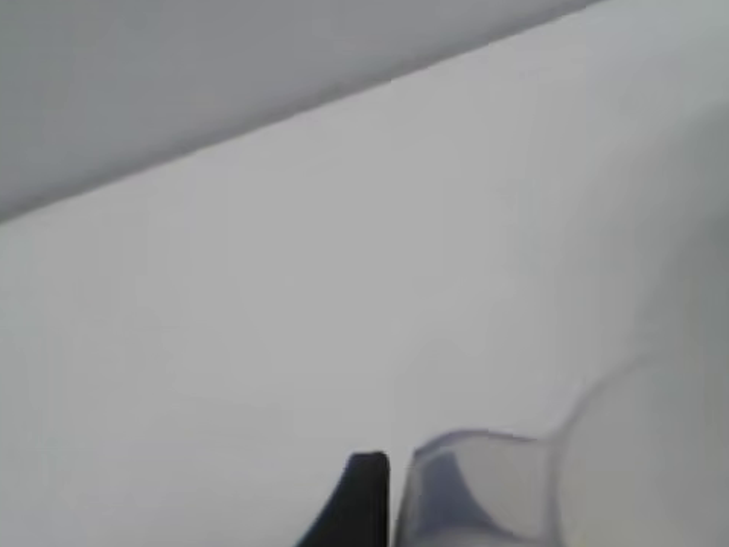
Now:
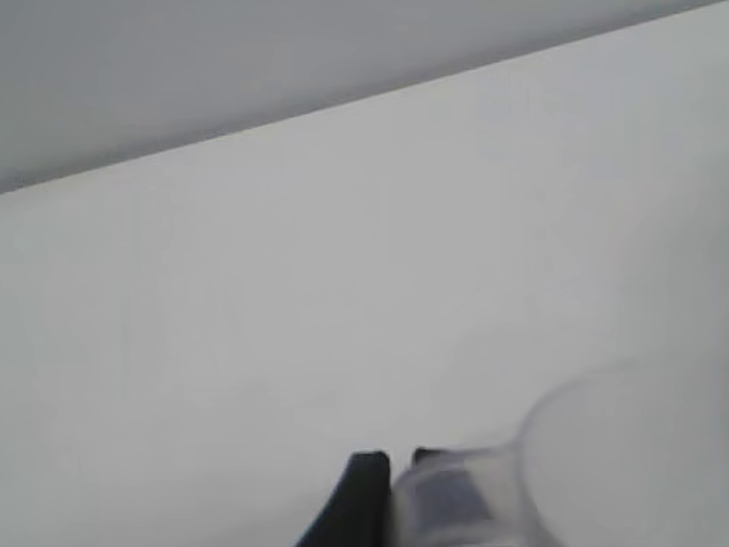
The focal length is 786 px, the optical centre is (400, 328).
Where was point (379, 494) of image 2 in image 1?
on the gripper
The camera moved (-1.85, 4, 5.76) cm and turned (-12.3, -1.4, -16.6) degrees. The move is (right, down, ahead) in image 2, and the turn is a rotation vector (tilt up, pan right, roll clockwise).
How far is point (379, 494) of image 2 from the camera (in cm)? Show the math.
Match in image 1: it moves with the camera, so can't triangulate
Depth by eye ≈ 10.4 cm
